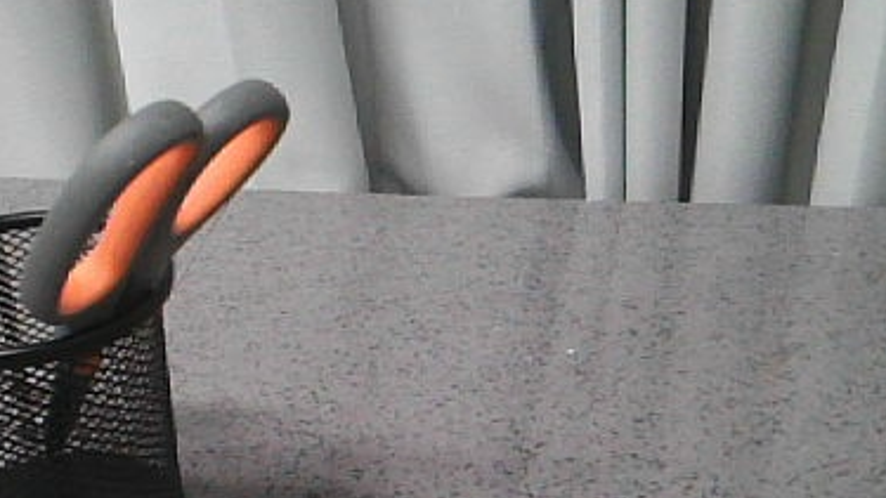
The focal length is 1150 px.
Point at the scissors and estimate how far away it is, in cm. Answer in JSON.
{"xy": [168, 166], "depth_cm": 25.3}
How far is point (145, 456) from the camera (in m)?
0.34
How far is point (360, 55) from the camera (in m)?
0.61
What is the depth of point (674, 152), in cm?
58.2
